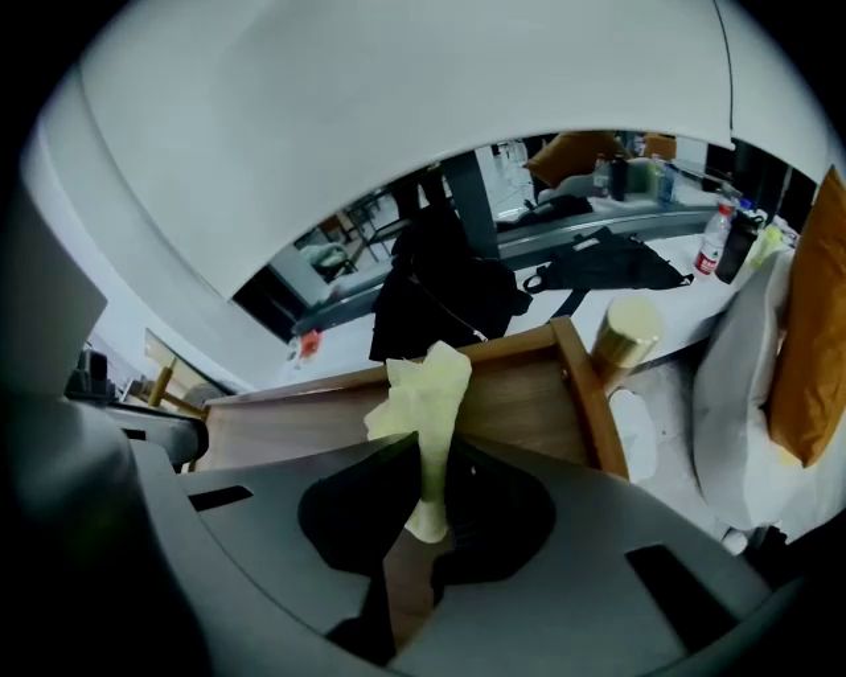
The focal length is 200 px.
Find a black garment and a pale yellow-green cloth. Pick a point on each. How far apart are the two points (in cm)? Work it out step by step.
Black garment: at (454, 296), depth ≈ 47.8 cm
Pale yellow-green cloth: at (427, 392), depth ≈ 11.4 cm
Difference in the image plane ≈ 14.0 cm
Depth difference = 47.8 − 11.4 = 36.4 cm
Straight-line distance = √(difference in the image plane² + depth difference²) = √(14.0² + 36.4²) = 39.0 cm
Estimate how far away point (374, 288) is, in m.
0.746
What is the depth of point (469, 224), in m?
0.431
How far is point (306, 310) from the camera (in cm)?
93.5
